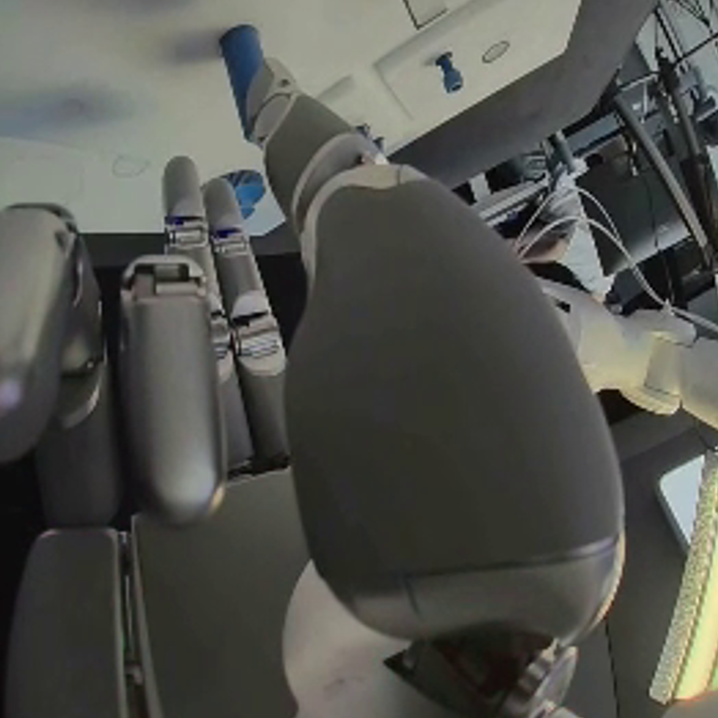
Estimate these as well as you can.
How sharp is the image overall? Somewhat soft and grainy
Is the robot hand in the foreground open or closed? Partly open, some fingers curled
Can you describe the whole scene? A grey robotic hand with jointed fingers fills much of the view, its thumb reaching towards a pale surface with blue objects on it. On the right are cables, a pale robotic-looking arm and a bright yellowish strip against a dark background.
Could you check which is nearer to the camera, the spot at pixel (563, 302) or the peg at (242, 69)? the peg at (242, 69)
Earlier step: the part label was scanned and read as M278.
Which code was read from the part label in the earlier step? M278
